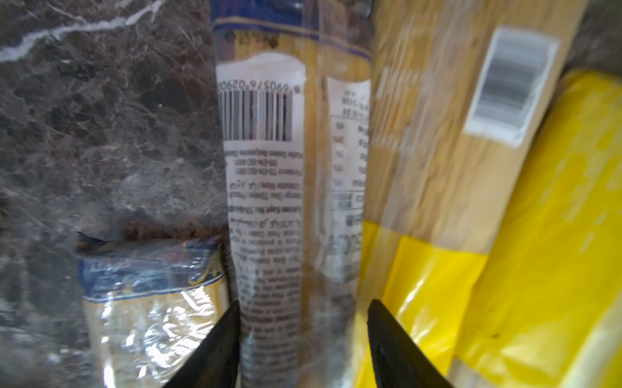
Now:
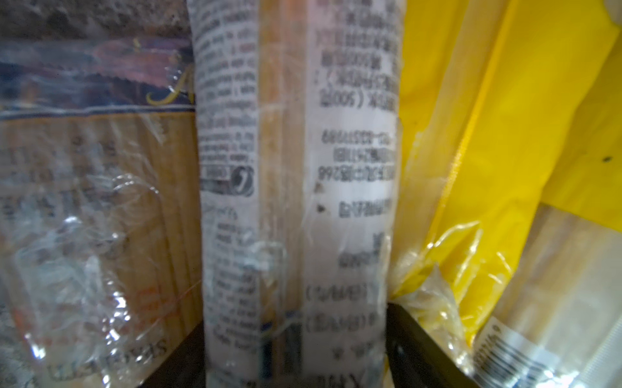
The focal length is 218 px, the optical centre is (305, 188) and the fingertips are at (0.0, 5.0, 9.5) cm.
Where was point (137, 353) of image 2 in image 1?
out of view
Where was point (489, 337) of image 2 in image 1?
out of view
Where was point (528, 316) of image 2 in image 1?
out of view
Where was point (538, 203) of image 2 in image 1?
[453, 358]
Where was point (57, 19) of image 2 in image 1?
[140, 211]
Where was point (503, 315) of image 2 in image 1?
out of view
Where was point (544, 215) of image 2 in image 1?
[457, 367]
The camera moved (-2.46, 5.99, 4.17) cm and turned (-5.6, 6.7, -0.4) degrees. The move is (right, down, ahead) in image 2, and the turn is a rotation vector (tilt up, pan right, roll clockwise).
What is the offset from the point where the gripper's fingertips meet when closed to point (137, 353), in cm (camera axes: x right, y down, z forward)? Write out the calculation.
Match in image 1: out of view, so can't triangulate
Depth ≈ 7.5 cm
Right of the camera ≈ -5.8 cm
Down from the camera ≈ 5.4 cm
From the fingertips = (right, down, depth) - fingertips = (-5.8, 5.4, 7.5) - (0.0, 5.0, 9.5) = (-5.8, 0.4, -2.0) cm
Would closing now pinch that exact spot? no
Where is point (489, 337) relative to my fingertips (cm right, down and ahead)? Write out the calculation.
Match in image 1: out of view, so can't triangulate
Depth ≈ 8.2 cm
Right of the camera ≈ 6.9 cm
Down from the camera ≈ 5.3 cm
From the fingertips = (right, down, depth) - fingertips = (6.9, 5.3, 8.2) - (0.0, 5.0, 9.5) = (6.9, 0.3, -1.3) cm
Would closing now pinch that exact spot? no
